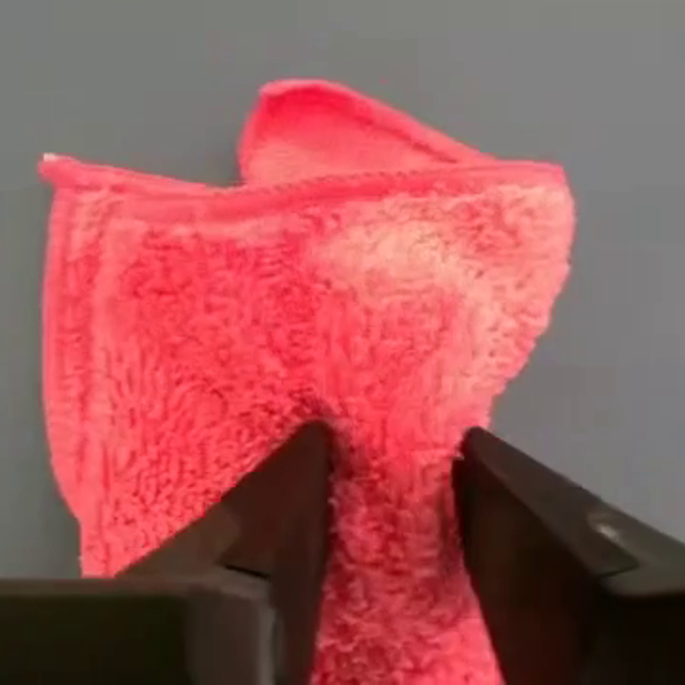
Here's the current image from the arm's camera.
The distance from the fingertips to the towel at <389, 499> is 8 mm.
